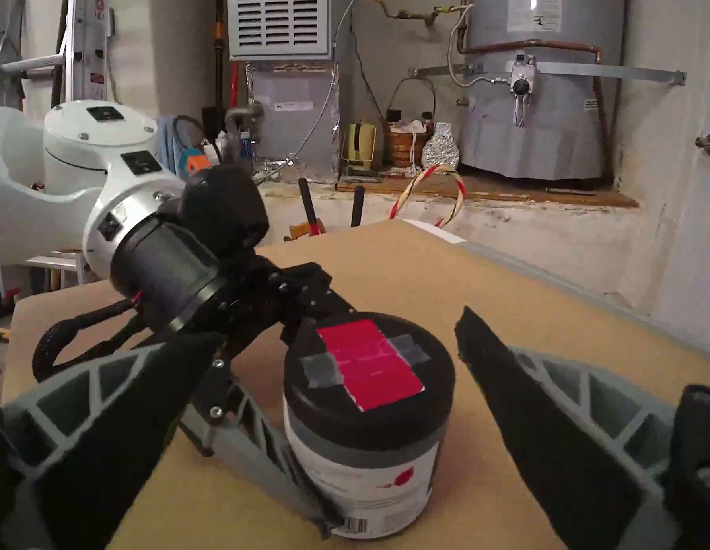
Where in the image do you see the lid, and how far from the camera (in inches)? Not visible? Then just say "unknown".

x=367, y=368, 6 inches

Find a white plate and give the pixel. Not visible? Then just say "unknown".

unknown

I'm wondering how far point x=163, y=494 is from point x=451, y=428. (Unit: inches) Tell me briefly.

Point x=451, y=428 and point x=163, y=494 sit about 6 inches from each other.

